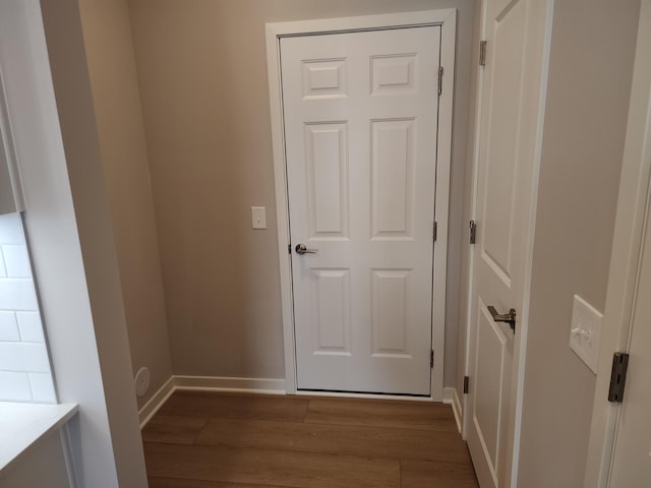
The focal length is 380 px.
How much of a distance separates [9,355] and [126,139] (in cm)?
137

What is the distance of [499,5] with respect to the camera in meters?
1.39

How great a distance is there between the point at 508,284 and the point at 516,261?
4.6 inches

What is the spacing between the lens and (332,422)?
216 cm

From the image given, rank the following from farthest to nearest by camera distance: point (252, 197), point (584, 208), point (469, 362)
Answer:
point (252, 197) → point (469, 362) → point (584, 208)

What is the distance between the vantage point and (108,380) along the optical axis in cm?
105

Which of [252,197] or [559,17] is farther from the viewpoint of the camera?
[252,197]

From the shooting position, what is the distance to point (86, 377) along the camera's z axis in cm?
103

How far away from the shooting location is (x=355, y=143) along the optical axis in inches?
81.5

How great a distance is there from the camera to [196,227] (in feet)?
7.58

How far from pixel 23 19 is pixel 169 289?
5.89ft

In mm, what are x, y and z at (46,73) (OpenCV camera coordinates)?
(-633, -386, 862)

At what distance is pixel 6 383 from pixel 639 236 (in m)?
1.52

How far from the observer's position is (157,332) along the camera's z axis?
2.37 m

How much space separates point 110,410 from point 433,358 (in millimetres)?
1743

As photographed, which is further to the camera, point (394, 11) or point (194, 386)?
point (194, 386)

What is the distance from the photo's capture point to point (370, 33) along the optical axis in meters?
1.95

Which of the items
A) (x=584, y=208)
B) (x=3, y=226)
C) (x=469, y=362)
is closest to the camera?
(x=584, y=208)

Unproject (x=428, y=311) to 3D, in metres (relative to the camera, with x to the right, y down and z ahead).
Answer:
(0.60, 0.39, 2.22)

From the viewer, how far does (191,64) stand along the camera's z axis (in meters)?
2.11

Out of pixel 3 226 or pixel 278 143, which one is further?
pixel 278 143

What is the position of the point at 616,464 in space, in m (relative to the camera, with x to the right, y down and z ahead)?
(0.51, 0.39, 0.67)

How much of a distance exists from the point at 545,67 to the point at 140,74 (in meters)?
2.07
